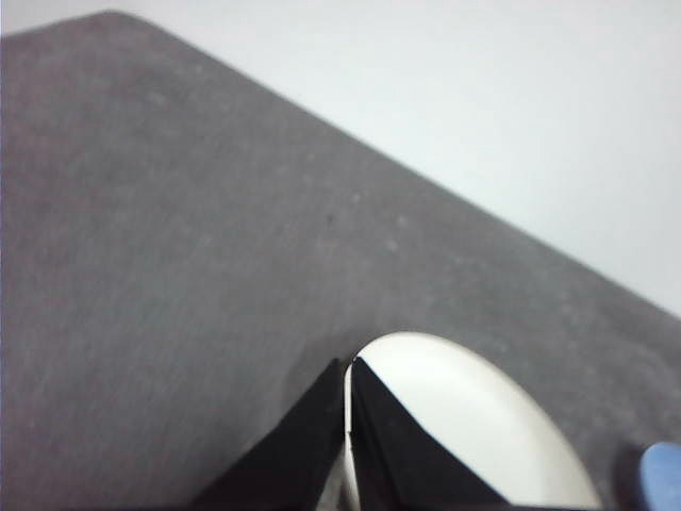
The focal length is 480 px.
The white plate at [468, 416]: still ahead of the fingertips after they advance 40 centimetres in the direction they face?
no

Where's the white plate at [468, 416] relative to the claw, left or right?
From what I can see, right.

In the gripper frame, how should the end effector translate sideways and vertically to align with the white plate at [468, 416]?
Go 8.9 centimetres to the right and 17.0 centimetres down.

